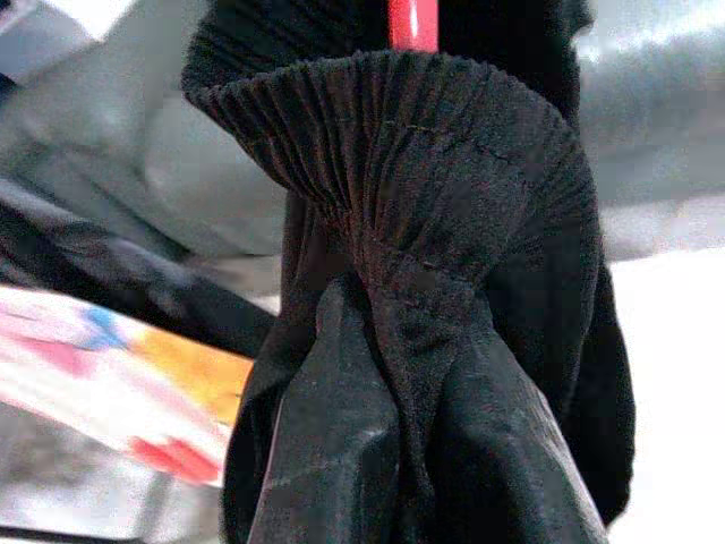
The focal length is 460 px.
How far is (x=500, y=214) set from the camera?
0.217ft

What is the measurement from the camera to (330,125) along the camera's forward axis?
6.8 centimetres

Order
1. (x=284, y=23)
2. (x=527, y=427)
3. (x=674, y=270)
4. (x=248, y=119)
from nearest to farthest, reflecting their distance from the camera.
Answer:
(x=527, y=427) < (x=248, y=119) < (x=284, y=23) < (x=674, y=270)

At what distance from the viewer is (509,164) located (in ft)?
0.219

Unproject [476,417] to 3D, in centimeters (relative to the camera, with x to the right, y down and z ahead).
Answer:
(1.3, 1.8, 5.5)

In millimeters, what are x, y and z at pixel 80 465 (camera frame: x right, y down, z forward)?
(-681, 460, 1076)

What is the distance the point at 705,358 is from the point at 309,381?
85.4cm

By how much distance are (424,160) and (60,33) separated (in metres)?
1.119

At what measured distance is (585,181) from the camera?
79 millimetres

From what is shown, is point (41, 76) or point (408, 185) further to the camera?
point (41, 76)

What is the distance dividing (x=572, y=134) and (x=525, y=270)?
0.033m

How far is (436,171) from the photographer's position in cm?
6.4

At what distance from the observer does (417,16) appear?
7.5cm

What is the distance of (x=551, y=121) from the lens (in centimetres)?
6.9

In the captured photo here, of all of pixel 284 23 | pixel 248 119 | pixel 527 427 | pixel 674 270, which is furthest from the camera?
pixel 674 270

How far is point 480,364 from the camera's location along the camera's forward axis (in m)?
0.061

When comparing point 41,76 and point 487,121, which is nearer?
point 487,121

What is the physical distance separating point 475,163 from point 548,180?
1.6 cm

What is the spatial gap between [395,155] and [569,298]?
0.193ft

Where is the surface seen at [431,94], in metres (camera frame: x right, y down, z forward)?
(0.009, -0.024, 0.062)

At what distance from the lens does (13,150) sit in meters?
0.898

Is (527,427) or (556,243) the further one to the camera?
(556,243)

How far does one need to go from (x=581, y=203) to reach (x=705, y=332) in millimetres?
830
